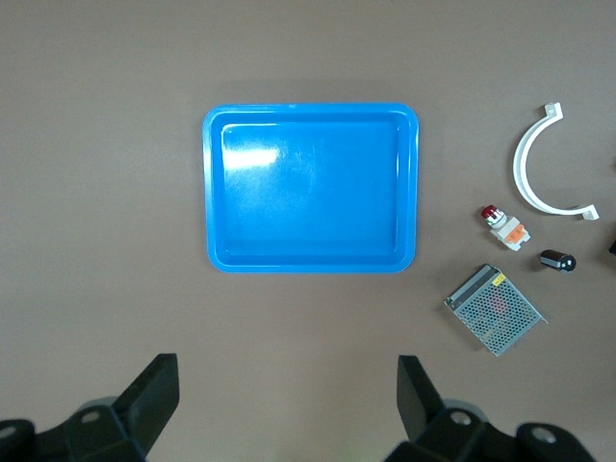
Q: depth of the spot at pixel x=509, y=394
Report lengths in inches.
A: Around 26.1 in.
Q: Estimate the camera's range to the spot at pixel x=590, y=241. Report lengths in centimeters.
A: The depth is 62.2 cm.
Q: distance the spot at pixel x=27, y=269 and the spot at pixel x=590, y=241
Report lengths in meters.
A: Around 0.965 m.
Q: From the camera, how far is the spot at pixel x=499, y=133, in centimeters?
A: The depth is 59.9 cm.
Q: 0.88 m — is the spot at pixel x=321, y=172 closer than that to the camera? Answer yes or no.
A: Yes.
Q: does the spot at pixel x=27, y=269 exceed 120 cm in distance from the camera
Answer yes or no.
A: No.
